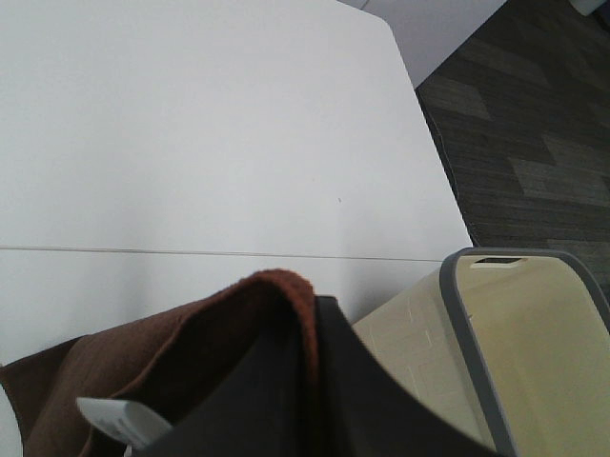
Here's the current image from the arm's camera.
[request] In this picture, how far from the camera is point (321, 418)? No need to be exact.
[reply] 0.09 m
[request] Depth estimate for point (526, 271), please. No need to be exact.
[reply] 0.59 m
[request] How far into the scene is point (208, 236), counting from the camera? No need to be exact.
[reply] 0.57 m
